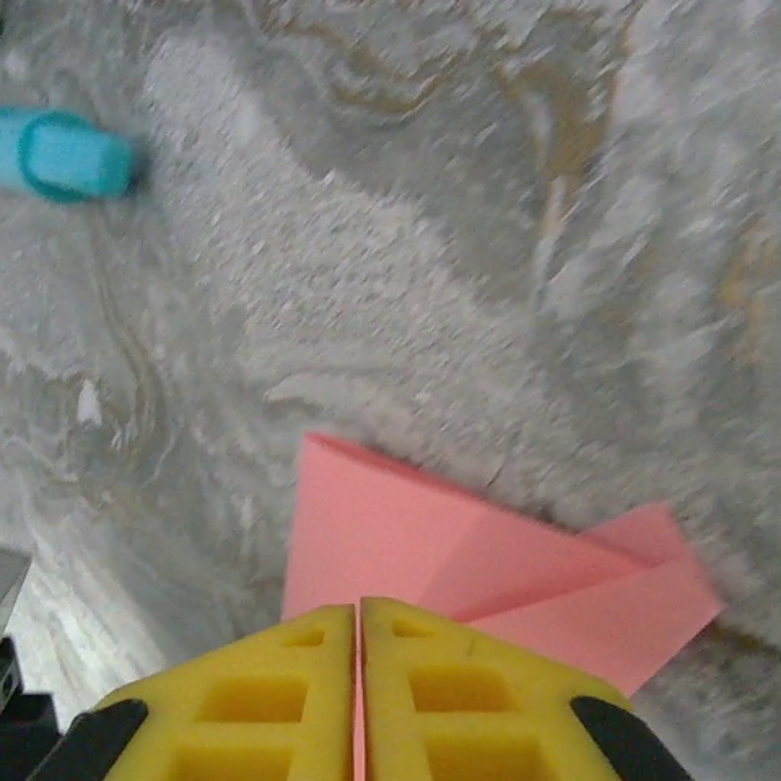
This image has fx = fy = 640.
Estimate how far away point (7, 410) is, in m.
0.310
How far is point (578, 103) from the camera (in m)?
0.107
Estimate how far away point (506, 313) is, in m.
0.117
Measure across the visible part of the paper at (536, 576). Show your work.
Physical span ≈ 8.2 cm
Edges: (293, 526), (716, 614)
Span in pixels = √((716 − 293)² + (614 − 526)²) = 432 px
